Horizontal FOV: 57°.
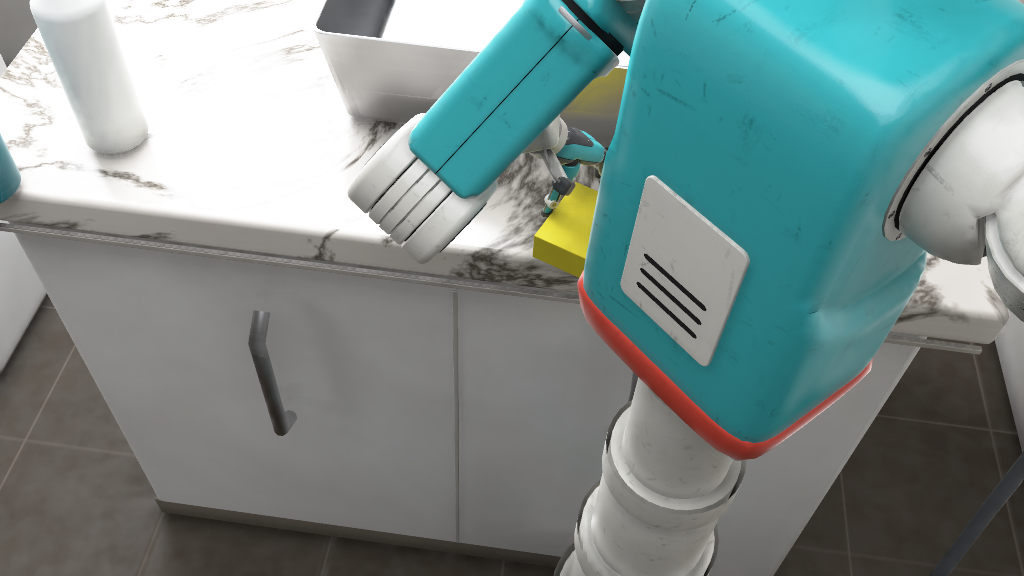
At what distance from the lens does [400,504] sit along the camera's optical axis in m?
1.501

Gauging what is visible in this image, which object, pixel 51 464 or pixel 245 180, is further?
pixel 51 464

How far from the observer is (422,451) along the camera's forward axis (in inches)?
53.51

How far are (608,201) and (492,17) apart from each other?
69.1cm

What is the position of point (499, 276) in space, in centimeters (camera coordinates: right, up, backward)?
(-1.3, 1.2, -98.0)

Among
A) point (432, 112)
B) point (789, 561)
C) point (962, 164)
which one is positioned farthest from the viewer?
point (789, 561)

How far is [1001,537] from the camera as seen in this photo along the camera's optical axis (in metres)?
1.682

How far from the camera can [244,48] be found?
1.149 metres

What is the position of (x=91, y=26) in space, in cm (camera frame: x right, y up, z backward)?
(-40.5, 25.2, -90.6)

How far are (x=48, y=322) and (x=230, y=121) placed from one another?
1.065 metres

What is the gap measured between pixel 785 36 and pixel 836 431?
33.61 inches

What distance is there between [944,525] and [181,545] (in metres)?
1.346

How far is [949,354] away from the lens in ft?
6.352

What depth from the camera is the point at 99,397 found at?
1789 mm

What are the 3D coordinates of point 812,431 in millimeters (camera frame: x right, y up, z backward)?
(380, -182, -1190)

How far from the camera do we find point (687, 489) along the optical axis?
29.55 inches

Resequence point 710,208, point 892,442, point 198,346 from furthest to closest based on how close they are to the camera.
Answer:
point 892,442, point 198,346, point 710,208

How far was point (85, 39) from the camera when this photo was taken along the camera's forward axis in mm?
910

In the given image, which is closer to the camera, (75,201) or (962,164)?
(962,164)

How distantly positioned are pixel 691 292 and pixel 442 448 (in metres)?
0.852

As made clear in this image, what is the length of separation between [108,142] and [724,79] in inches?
30.18

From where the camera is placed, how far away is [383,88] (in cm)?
102.1
